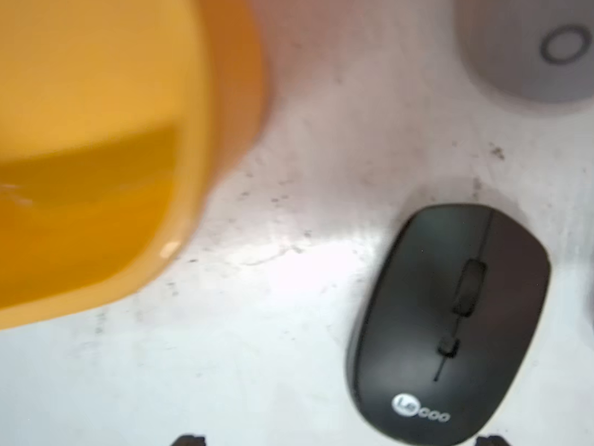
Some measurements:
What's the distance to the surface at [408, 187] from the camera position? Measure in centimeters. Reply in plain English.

Looking through the camera, the surface at [408, 187] is about 13.2cm away.

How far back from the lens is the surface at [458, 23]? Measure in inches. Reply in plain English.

The camera is separated from the surface at [458, 23] by 4.2in.

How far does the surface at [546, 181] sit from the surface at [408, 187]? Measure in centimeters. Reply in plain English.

Between the surface at [408, 187] and the surface at [546, 181], the distance is 4.8cm.

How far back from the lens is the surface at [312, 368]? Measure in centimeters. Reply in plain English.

The surface at [312, 368] appears at a camera distance of 17.4cm.

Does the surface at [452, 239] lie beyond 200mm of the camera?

No.

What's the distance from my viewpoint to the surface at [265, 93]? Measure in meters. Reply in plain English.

In camera coordinates, the surface at [265, 93] has a depth of 0.135m.

